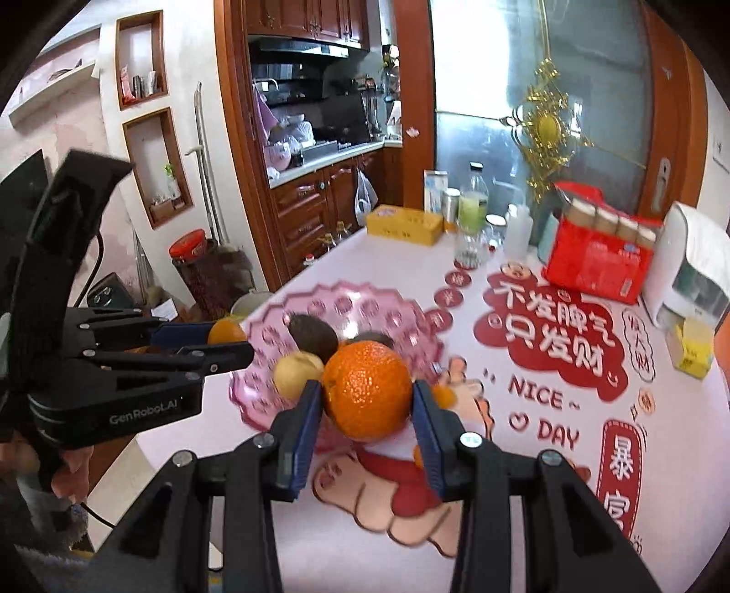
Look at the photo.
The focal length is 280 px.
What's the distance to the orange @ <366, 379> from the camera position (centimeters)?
10.6cm
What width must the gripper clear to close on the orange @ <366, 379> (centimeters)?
3.6cm
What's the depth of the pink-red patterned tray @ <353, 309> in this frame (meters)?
0.436m
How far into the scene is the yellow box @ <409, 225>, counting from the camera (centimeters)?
64.4cm
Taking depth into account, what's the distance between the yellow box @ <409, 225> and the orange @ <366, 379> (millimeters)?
598mm
